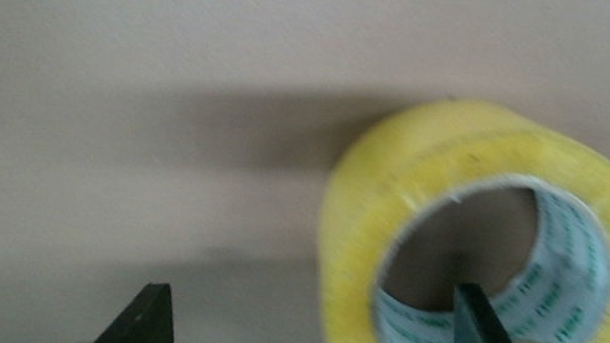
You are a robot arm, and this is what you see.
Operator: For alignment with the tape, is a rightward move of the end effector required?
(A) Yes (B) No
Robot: A
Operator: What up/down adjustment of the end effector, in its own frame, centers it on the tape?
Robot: Down by 0.002 m.
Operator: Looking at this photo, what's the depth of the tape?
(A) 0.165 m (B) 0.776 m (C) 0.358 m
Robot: A
